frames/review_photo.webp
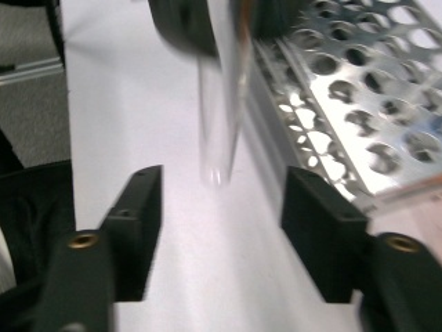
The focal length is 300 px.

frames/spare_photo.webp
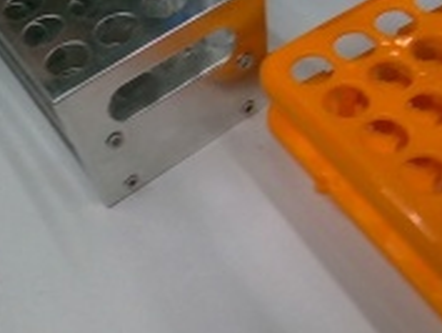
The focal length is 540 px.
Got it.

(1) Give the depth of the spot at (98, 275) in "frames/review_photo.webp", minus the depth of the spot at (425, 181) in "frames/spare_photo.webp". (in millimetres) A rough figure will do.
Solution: -144mm
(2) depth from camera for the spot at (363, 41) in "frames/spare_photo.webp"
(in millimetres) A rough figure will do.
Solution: 274mm
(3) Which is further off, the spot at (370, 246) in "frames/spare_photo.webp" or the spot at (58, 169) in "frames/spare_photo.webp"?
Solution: the spot at (58, 169) in "frames/spare_photo.webp"
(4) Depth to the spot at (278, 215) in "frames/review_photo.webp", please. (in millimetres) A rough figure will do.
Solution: 229mm
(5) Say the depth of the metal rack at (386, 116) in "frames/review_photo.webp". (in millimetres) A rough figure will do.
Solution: 179mm
